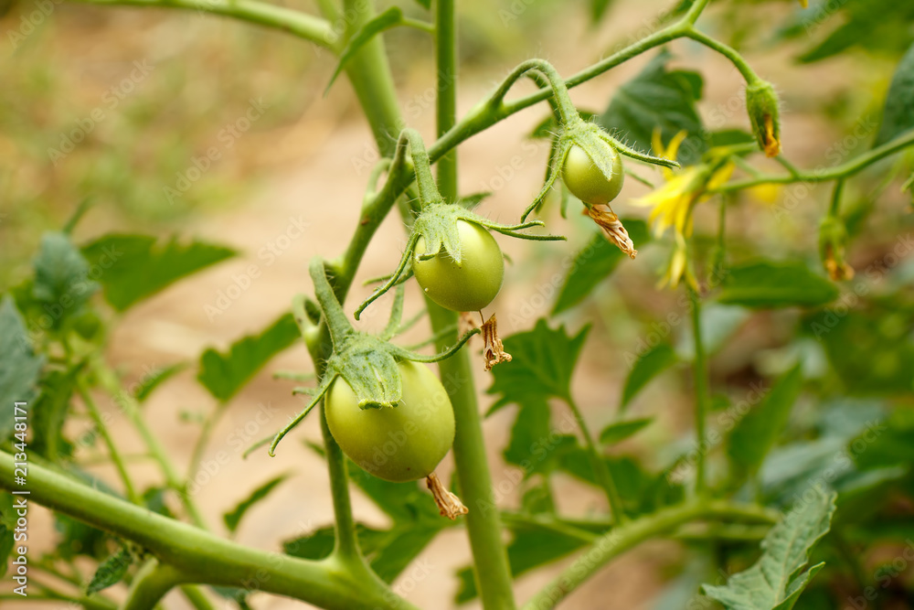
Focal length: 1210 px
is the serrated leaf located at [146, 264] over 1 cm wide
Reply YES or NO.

YES

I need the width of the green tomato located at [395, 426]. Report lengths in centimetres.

2.6 cm

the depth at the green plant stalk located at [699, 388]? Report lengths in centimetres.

34.6 cm

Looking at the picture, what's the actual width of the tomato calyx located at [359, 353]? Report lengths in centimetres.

3.3 cm

